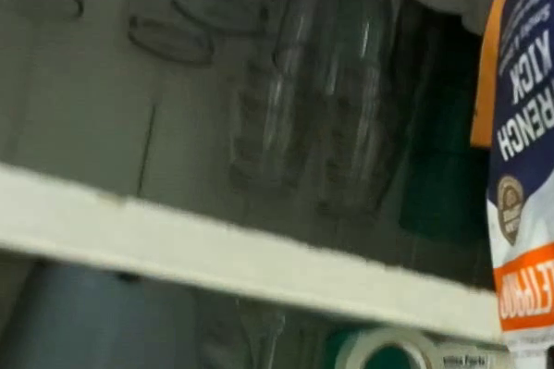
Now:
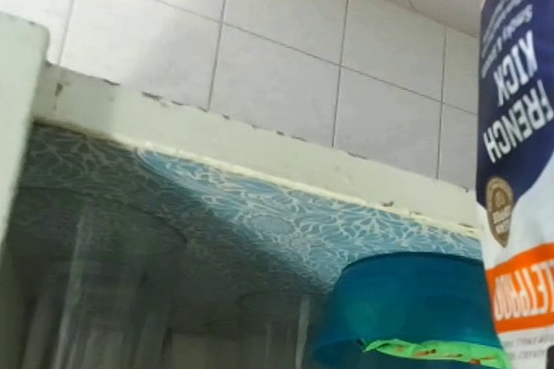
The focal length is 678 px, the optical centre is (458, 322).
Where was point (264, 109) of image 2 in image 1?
out of view
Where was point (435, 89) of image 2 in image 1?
out of view
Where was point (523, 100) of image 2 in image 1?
moved
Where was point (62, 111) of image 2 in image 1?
out of view
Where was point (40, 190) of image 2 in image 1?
out of view
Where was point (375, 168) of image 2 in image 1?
out of view
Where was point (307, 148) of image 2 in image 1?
out of view
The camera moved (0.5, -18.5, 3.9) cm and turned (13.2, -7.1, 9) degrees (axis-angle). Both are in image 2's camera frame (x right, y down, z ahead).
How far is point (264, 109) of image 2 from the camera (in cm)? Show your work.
Same point in image 1: out of view, so can't triangulate
Depth ~ 59.1 cm
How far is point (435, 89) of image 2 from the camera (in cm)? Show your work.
Same point in image 1: out of view, so can't triangulate
Depth ~ 68.2 cm
